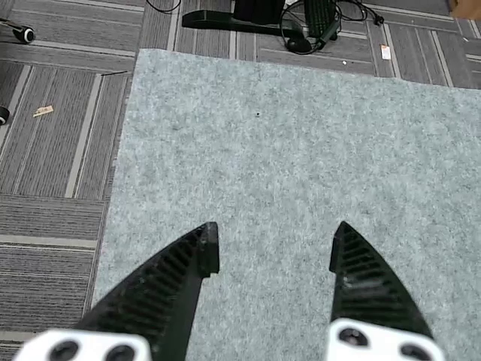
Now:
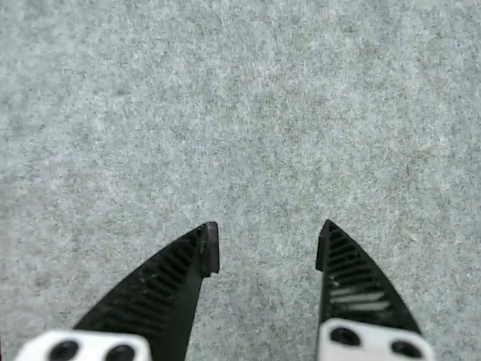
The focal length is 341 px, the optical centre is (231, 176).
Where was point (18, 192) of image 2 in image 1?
hidden
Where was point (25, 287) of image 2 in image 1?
out of view
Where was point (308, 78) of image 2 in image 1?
hidden
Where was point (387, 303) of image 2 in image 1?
on the gripper
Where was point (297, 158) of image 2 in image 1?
hidden
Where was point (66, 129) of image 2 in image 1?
hidden
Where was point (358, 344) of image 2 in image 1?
on the gripper
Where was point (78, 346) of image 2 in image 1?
on the gripper
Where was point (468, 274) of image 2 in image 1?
out of view
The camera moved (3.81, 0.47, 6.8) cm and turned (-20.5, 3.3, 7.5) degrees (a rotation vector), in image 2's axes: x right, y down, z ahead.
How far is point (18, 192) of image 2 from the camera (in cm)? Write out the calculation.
Same point in image 1: hidden, so can't triangulate
Estimated depth ≈ 21.4 cm
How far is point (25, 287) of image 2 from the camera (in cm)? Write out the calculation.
Same point in image 1: out of view, so can't triangulate
Estimated depth ≈ 20.9 cm
